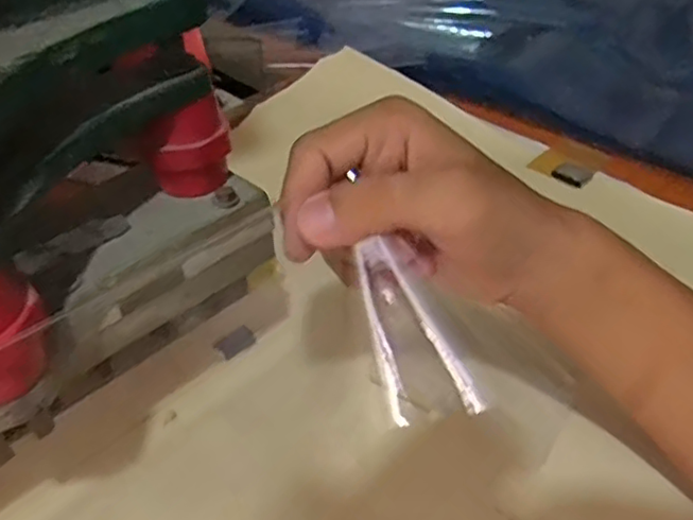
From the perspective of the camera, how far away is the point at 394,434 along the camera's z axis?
35.1 centimetres

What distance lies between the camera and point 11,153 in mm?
201

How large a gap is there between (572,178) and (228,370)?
0.313 m

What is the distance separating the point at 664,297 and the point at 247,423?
216mm

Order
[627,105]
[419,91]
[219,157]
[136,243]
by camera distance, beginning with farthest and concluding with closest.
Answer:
1. [627,105]
2. [419,91]
3. [219,157]
4. [136,243]

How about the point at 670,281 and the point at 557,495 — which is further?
the point at 557,495

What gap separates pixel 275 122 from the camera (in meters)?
0.578

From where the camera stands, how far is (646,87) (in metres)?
0.674

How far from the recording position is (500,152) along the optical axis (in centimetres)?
56.6

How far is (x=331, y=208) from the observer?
0.757 ft

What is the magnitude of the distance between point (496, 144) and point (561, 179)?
6.6 centimetres

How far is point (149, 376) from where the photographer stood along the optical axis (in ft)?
1.265

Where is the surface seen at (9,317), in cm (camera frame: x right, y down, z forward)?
(-9.9, 1.7, 19.9)

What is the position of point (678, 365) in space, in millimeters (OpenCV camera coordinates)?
(139, 44, 280)

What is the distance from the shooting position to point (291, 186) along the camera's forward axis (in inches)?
9.61

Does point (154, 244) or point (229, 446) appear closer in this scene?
point (154, 244)

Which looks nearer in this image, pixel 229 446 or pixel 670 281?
pixel 670 281

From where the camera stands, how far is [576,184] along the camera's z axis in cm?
53.1

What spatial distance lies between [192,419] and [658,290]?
240mm

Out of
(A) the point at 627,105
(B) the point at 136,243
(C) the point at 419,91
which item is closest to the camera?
(B) the point at 136,243

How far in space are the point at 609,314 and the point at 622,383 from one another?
1.40 inches

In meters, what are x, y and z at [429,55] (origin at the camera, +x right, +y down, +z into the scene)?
(0.081, -0.200, 0.658)

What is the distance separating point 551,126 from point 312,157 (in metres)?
0.415
